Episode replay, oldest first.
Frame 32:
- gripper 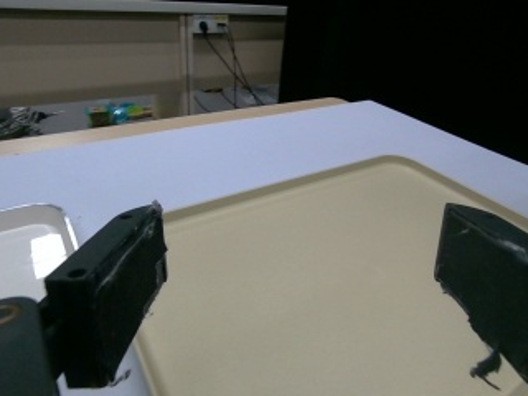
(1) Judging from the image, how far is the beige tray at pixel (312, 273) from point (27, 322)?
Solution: 257 mm
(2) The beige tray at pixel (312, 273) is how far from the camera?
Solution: 299 mm
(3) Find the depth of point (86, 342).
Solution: 67 mm
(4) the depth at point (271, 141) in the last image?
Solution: 536 mm
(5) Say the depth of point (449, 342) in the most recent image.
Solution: 250 mm
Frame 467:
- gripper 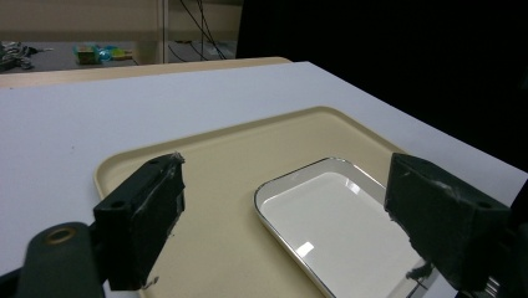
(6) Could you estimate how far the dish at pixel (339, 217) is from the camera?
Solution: 295 mm
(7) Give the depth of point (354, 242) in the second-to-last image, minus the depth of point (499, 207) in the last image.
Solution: 278 mm
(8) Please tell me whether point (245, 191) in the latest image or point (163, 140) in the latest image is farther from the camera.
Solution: Point (163, 140) in the latest image
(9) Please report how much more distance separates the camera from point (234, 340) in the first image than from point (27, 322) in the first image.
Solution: 181 mm
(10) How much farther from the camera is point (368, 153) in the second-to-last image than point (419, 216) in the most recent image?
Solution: 441 mm
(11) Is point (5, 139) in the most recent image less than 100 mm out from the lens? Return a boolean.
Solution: False
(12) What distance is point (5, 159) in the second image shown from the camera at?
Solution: 272 mm
